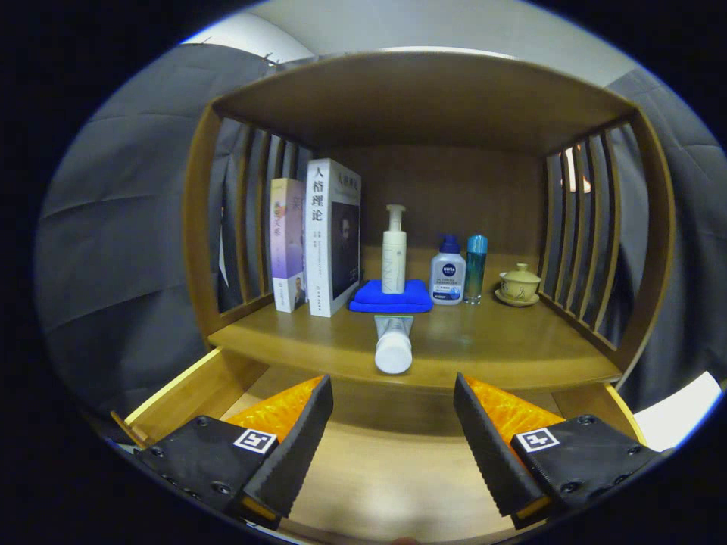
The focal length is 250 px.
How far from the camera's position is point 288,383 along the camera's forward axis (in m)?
0.343

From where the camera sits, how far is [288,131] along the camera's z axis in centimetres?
38.8

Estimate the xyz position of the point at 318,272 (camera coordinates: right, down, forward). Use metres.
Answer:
(-0.067, 0.000, 0.364)

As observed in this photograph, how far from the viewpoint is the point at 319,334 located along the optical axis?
31.8cm

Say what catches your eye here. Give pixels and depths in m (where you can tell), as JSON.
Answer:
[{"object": "drawer", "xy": [164, 393]}, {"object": "white pump bottle", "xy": [394, 253], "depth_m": 0.438}, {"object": "folded blue cloth", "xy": [390, 297], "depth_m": 0.398}, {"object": "white tube", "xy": [393, 344], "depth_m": 0.222}, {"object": "countertop", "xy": [490, 348], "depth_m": 0.262}, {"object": "saucer", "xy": [512, 303], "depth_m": 0.394}]

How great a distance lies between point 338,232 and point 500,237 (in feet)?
1.143

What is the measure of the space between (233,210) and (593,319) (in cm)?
99.9

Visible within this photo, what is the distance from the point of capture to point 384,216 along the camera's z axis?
53.7 centimetres

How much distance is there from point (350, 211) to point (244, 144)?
0.237 meters

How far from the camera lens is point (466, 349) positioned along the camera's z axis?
267 millimetres

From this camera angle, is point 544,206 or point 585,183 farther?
point 544,206

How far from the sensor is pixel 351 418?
27.5 centimetres

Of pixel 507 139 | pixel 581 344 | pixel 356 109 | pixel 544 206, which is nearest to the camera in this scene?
pixel 581 344

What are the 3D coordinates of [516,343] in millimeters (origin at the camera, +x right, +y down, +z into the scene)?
(197, 106, 266)

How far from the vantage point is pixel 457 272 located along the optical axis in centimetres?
40.5

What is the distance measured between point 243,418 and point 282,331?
0.807ft

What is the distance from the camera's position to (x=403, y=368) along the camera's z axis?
0.722ft

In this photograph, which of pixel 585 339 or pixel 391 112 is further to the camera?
pixel 391 112
